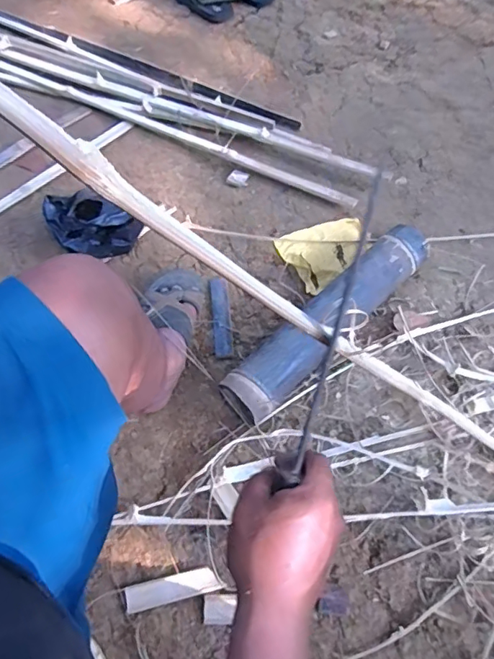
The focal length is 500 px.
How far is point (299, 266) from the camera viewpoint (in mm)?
1019

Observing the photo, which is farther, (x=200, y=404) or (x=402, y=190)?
(x=402, y=190)

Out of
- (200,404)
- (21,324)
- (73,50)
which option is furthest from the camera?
(73,50)

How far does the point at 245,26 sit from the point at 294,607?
58.50 inches

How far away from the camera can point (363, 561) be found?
76.1 cm

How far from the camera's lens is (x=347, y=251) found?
1038 mm

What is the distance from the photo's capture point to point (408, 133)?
1229 mm

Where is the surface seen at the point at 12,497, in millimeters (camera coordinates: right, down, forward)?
(-178, 128, 383)

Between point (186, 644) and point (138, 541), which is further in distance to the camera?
point (138, 541)

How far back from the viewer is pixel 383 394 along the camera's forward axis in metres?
0.888

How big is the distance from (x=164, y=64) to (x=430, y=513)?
1242 mm

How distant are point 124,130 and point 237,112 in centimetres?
27.1

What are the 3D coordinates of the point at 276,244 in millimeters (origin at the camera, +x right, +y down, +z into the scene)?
(61, -173, 1030)

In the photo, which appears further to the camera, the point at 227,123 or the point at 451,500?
the point at 227,123

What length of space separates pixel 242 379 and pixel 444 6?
4.678 feet

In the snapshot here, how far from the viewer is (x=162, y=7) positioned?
1457 mm

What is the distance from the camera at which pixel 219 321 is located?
0.945m

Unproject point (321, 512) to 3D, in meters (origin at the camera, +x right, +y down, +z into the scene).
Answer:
(0.055, 0.135, 0.374)

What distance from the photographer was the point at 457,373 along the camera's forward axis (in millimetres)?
858

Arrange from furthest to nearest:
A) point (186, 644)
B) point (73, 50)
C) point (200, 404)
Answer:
point (73, 50), point (200, 404), point (186, 644)

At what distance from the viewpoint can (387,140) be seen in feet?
3.956

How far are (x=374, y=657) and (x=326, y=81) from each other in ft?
4.177

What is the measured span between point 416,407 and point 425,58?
3.472ft
